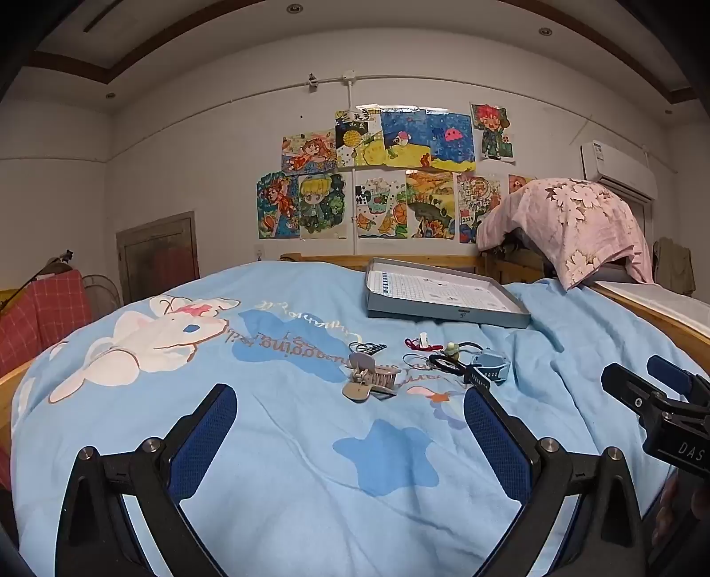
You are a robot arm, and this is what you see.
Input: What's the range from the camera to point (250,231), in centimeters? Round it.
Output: 143 cm
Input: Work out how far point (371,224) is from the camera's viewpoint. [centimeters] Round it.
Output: 135 cm
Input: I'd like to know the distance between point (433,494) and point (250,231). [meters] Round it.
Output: 1.53 m
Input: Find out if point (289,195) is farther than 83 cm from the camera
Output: yes
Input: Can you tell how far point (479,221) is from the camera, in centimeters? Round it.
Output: 127 cm
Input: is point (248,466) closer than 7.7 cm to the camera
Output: no
